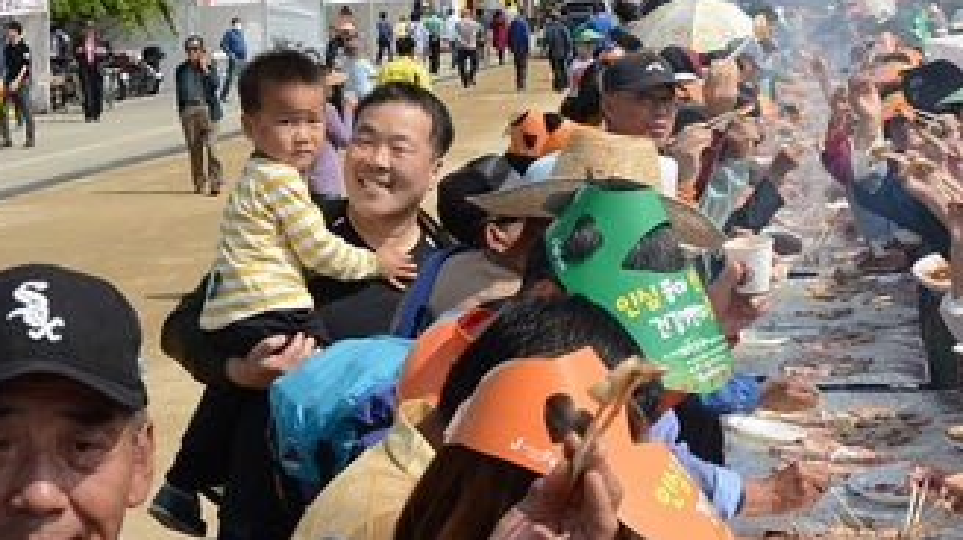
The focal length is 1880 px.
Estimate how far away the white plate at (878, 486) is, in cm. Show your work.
Edges: (845, 486), (910, 486)
True span ≈ 16.0 cm
Span in pixels = 910 − 845 = 65 px
Depth = focal length × true span ÷ span in pixels = 1880 × 16.0 ÷ 65 = 462.8 cm
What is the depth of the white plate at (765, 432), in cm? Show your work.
Edges: (722, 423), (807, 434)
True span ≈ 24.0 cm
Span in pixels = √((807 − 722)² + (434 − 423)²) = 86 px
Depth = focal length × true span ÷ span in pixels = 1880 × 24.0 ÷ 86 = 524.7 cm
